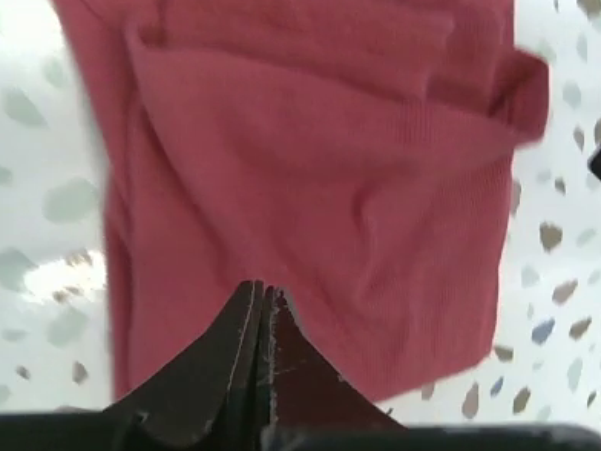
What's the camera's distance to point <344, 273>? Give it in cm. 24.3
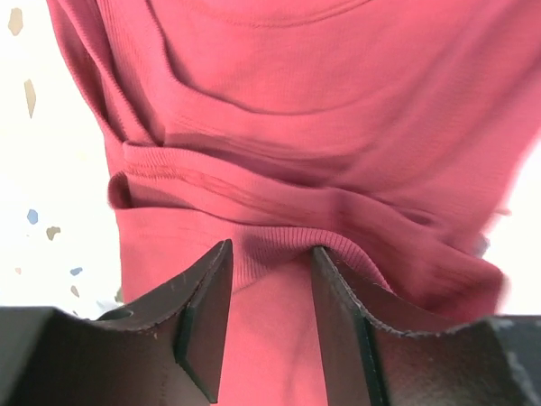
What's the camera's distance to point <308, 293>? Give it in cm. 17.0
